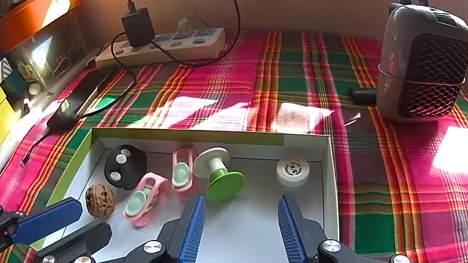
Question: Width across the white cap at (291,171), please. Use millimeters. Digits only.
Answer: 26

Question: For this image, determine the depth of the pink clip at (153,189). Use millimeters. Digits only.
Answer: 186

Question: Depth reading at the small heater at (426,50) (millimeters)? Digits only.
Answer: 163

